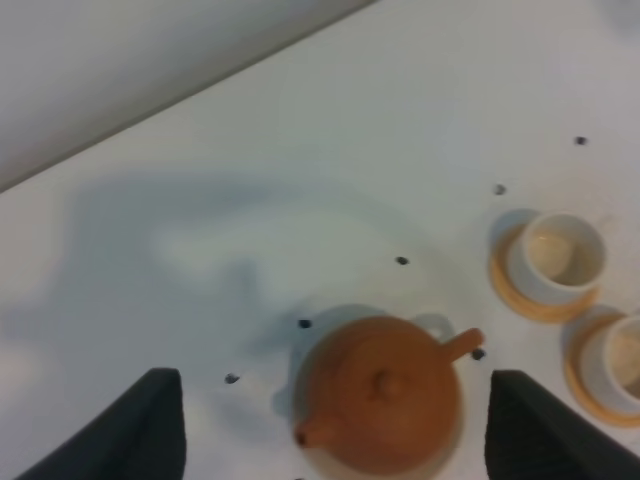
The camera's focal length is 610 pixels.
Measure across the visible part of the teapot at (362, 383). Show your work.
Physical size ≈ 9.1 cm
Edge pixels: (310, 368), (460, 412)
Apparent size = sqrt((460 - 310)^2 + (412 - 368)^2) = 156 px
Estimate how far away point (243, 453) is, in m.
0.373
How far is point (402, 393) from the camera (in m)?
0.317
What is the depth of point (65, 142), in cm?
48.7
